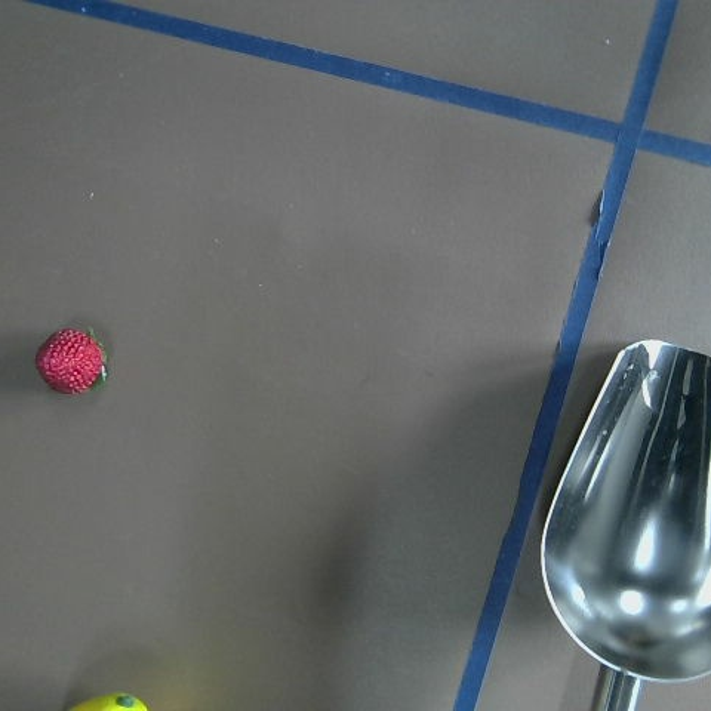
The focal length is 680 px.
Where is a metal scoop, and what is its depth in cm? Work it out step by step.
Pixel: (658, 536)
Endpoints: (656, 341), (656, 680)
Apparent size = 680 - 341 = 339 px
Real size ≈ 14.9 cm
Depth = focal length * real size / apparent size = 680 * 14.9 / 339 = 29.9 cm
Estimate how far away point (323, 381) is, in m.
0.348
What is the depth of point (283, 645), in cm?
35.1
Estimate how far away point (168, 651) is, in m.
0.356
